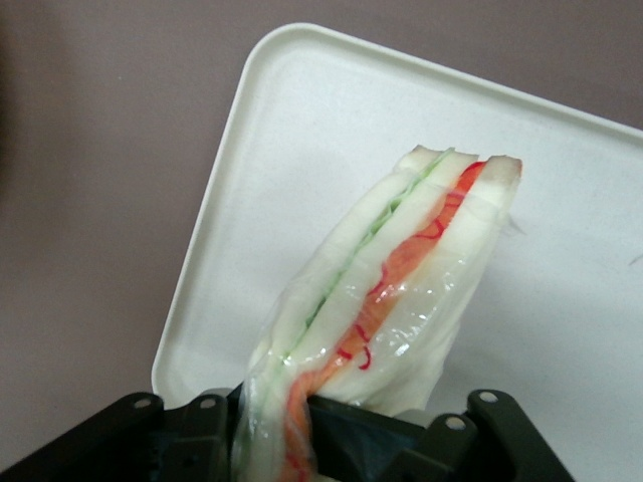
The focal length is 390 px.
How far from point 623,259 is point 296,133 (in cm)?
19.8

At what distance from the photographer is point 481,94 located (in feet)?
0.70

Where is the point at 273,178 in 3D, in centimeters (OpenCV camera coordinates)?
(-3.2, -4.3, 24.4)

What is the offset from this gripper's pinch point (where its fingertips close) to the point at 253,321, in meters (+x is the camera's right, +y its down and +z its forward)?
(-0.034, -0.003, 0.094)

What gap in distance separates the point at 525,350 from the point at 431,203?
0.462 ft

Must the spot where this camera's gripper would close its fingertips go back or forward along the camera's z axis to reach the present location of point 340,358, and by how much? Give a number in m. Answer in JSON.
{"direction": "back", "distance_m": 0.041}

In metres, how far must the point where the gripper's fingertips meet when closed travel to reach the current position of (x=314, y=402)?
0.05

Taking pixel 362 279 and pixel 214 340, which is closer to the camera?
pixel 362 279

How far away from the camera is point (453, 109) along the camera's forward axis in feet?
0.72

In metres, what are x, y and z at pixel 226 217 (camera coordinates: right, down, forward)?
(-0.063, -0.019, 0.252)

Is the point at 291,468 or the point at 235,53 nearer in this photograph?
the point at 291,468

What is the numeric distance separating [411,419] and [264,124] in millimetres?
192

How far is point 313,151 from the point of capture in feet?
0.78

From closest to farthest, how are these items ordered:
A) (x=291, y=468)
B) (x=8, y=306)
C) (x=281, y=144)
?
(x=291, y=468) < (x=281, y=144) < (x=8, y=306)

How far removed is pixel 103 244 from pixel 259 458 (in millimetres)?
224

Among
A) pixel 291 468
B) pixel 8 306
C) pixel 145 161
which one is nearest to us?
pixel 291 468

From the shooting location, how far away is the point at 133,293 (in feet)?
0.90

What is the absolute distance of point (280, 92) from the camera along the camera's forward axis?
237 millimetres

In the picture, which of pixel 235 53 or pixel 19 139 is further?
pixel 19 139

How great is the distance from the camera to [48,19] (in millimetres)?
262

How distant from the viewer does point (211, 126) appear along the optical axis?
0.25 meters

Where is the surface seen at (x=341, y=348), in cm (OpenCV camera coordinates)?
(0.5, 3.2, 12.3)

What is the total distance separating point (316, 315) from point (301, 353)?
13 millimetres

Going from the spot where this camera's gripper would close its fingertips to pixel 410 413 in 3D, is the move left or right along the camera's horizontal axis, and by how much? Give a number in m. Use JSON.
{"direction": "right", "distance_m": 0.037}

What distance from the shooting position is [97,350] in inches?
11.24

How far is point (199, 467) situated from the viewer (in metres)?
0.08

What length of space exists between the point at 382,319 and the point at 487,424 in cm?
4.2
